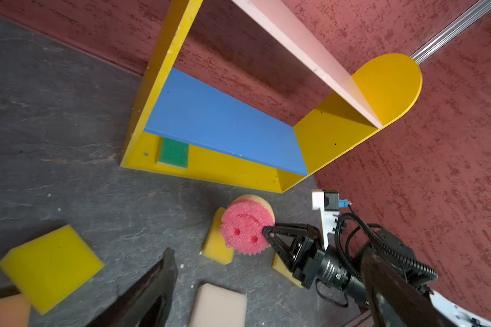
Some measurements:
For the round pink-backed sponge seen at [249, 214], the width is 0.077 m.
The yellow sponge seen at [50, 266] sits 0.268 m from the camera.
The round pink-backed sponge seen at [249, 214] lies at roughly 0.353 m from the camera.
